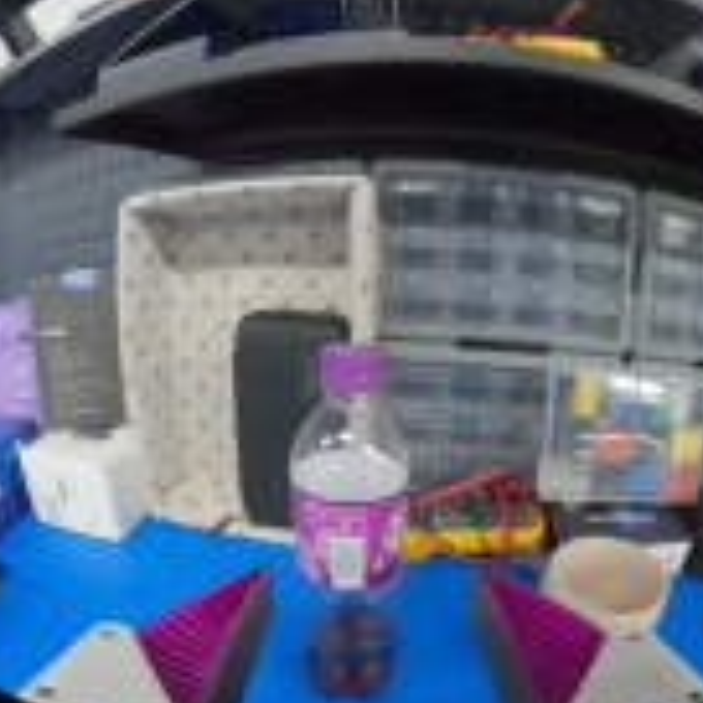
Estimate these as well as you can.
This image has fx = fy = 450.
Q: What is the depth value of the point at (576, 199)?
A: 39.6 cm.
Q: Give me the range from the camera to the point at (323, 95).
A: About 38.6 cm from the camera.
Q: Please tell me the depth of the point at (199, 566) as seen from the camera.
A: It's roughly 38.9 cm from the lens.
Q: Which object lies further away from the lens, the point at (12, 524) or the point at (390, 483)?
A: I'd go with the point at (12, 524).
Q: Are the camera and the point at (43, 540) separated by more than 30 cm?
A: Yep
